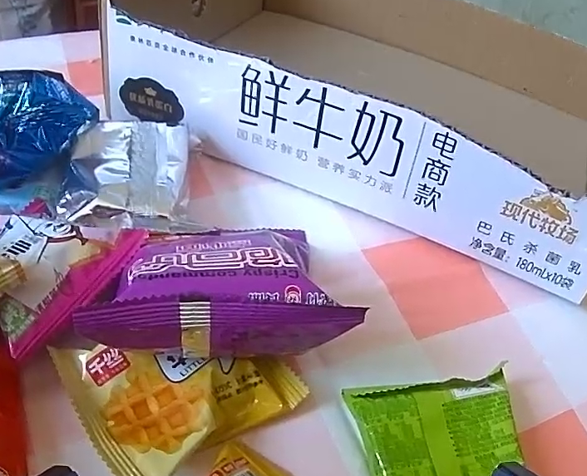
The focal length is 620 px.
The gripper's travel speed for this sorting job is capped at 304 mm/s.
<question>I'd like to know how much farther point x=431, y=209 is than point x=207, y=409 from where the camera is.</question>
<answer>Around 7.8 centimeters deeper.</answer>
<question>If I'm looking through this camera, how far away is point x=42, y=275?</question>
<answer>That's 21.9 centimeters.</answer>
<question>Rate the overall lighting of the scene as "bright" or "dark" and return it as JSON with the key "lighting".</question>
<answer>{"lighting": "bright"}</answer>
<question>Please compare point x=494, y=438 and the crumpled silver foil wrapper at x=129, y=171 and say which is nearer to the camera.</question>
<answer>Point x=494, y=438 is closer.</answer>
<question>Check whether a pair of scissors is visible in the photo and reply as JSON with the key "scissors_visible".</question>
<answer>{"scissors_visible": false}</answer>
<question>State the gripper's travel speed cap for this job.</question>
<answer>The gripper's travel speed is capped at 304 mm/s.</answer>
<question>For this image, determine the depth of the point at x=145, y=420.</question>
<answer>I'd say 21.0 centimeters.</answer>
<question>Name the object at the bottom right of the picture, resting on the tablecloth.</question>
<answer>It is a green sealed snack packet.</answer>
